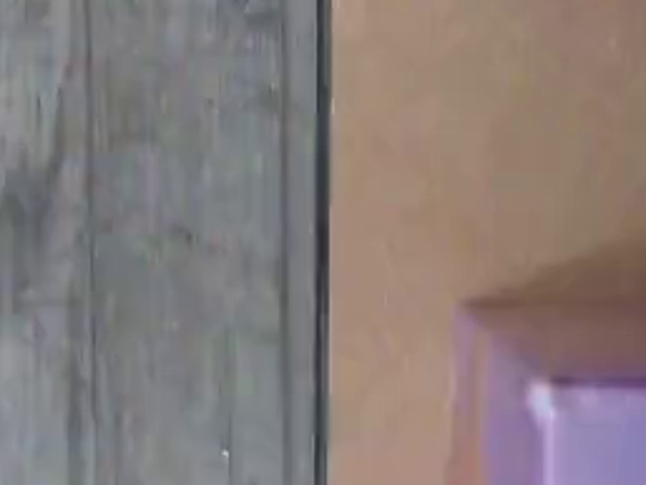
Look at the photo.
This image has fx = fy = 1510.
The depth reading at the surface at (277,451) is 377 mm.
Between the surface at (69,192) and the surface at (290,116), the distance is 57 mm.
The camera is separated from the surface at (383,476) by 305 mm.
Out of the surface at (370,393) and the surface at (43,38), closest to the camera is the surface at (370,393).
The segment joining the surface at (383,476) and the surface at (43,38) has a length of 146 mm.
